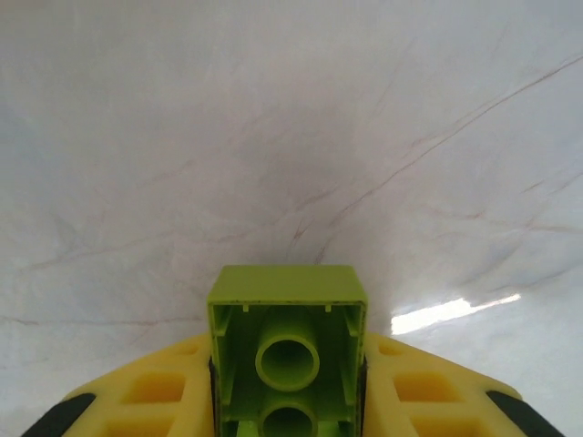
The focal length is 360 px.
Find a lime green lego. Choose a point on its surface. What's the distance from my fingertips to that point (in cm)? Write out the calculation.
Where the fingertips would meet: at (289, 354), depth: about 9.3 cm
Lime green lego: at (288, 322), depth: about 7.5 cm
Forward = object depth - fingertip depth = 7.5 - 9.3 = -1.8 cm
Right of the fingertips: about 0.0 cm
Down from the fingertips: about -1.3 cm
Total distance = sqrt(forward^2 + right^2 + down^2) = sqrt((-1.8)^2 + 0.0^2 + (-1.3)^2) = 2.2 cm
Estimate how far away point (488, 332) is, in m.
0.104
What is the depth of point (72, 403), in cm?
6.0
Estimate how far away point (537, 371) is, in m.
0.106
